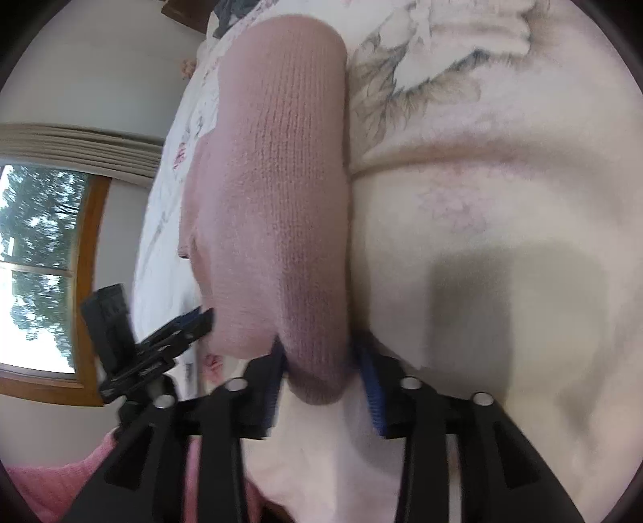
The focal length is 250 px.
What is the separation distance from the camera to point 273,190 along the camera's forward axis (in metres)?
0.104

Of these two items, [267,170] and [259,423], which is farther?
[267,170]

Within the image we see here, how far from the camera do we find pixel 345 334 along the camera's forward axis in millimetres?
108

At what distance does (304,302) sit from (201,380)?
0.232 meters

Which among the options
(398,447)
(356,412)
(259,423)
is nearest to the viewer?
(259,423)

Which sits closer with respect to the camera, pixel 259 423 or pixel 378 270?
pixel 259 423

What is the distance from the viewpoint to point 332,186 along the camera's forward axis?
11.1cm

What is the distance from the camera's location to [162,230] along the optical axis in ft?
1.578

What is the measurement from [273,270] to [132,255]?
1526mm

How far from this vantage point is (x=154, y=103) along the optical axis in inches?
42.88

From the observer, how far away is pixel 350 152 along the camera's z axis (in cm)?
11.6

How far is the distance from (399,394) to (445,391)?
2.7cm

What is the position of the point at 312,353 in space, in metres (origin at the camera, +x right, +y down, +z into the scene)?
(-0.004, 0.035, 0.104)

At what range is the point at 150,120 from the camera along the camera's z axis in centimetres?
109.1

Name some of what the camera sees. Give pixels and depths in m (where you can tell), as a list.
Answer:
- wood-framed window (48,274)
- folded sweater (281,200): 0.104 m

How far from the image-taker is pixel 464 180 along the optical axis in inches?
3.15

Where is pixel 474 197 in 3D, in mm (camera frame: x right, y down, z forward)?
(58, -29, 77)

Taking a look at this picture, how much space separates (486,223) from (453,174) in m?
0.025
